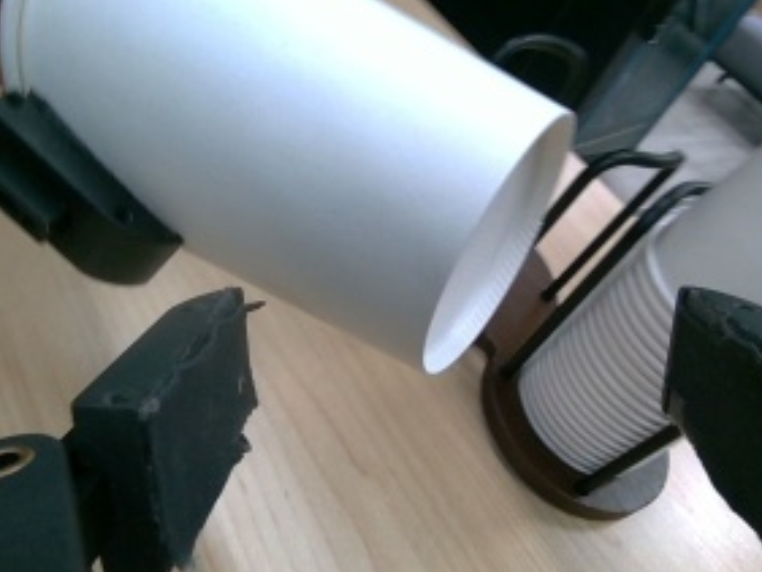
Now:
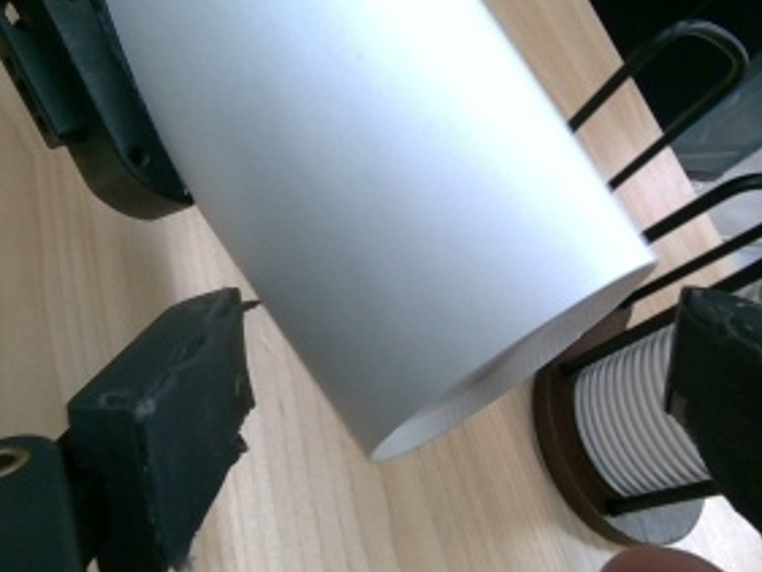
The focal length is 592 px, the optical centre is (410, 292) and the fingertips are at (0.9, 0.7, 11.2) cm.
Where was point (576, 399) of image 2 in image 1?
[522, 397]
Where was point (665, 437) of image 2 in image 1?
[612, 404]
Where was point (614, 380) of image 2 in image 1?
[554, 365]
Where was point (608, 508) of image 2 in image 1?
[577, 489]
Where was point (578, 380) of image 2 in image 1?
[521, 378]
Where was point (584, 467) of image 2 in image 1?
[544, 457]
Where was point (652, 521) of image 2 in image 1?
[623, 491]
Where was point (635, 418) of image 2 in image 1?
[580, 394]
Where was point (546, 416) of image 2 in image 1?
[498, 420]
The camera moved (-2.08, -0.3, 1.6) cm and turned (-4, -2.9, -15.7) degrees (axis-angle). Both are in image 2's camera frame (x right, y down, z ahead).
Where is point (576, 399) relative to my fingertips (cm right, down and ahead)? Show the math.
In image 1: (522, 397)
Lens distortion: small
With the camera's turn undone = (522, 397) rotated by (4, 2.9, 15.7) degrees = (524, 386)
Parallax in x = 524 - 576 = -52 px
Pixels from centre = 524 - 410 = 114 px
Depth = (focal length · move right - pixels from centre · move ahead) / parallax = (592 · (-2.08) - 114 · 1.6) / (-52) = (-1231.36 - 182.4) / (-52) = -1413.76 / (-52) = 27.2 cm
Right of the camera = (x - centre x) · depth / focal length = (576 - 410) · 27.2 / 592 = 7.6 cm
Down from the camera = (y - centre y) · depth / focal length = (399 - 292) · 27.2 / 592 = 4.9 cm
Offset = (right, down, depth) - fingertips = (7.6, 4.9, 27.2) - (0.9, 0.7, 11.2) = (6.7, 4.2, 16.0) cm
If I closed now, would that point be between the fingertips? no
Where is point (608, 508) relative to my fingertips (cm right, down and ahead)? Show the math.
In image 1: (577, 489)
Lens distortion: small
With the camera's turn undone = (577, 489) rotated by (4, 2.9, 15.7) degrees = (551, 488)
Parallax in x = 551 - 608 = -57 px
Pixels from centre = 551 - 410 = 141 px
Depth = (focal length · move right - pixels from centre · move ahead) / parallax = (592 · (-2.08) - 141 · 1.6) / (-57) = (-1231.36 - 225.6) / (-57) = -1456.96 / (-57) = 25.6 cm
Right of the camera = (x - centre x) · depth / focal length = (608 - 410) · 25.6 / 592 = 8.6 cm
Down from the camera = (y - centre y) · depth / focal length = (508 - 292) · 25.6 / 592 = 9.3 cm
Offset = (right, down, depth) - fingertips = (8.6, 9.3, 25.6) - (0.9, 0.7, 11.2) = (7.7, 8.6, 14.4) cm
If I closed now, would that point be between the fingertips? no
